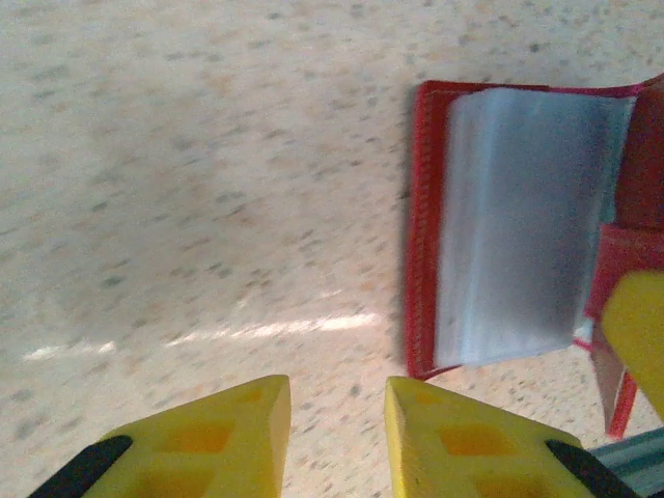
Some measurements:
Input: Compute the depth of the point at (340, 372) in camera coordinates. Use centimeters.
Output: about 14.4 cm
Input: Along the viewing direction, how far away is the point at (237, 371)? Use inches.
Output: about 5.0 in
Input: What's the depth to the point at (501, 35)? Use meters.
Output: about 0.134 m
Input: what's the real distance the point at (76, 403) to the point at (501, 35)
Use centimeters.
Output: about 17.3 cm
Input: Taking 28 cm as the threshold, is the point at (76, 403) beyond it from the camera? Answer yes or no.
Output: no
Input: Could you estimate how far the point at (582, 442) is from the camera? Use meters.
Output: about 0.216 m
